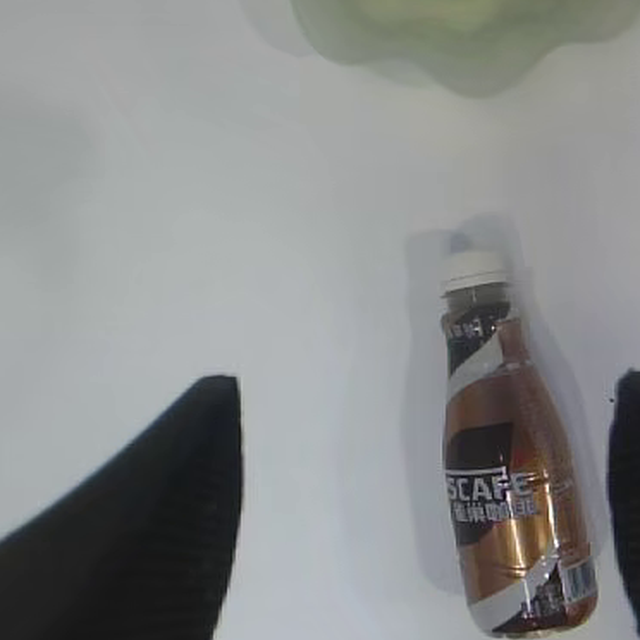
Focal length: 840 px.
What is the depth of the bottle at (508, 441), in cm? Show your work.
Real size ≈ 5.5 cm
Opposite edges: (444, 454), (564, 431)
Size in the image = √((564 − 444)² + (454 − 431)²) = 122 px
Distance from the camera = focal length × real size ÷ size in the image = 840 × 5.5 ÷ 122 = 37.9 cm
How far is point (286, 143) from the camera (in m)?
0.436
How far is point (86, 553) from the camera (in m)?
0.075
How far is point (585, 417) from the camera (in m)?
0.418
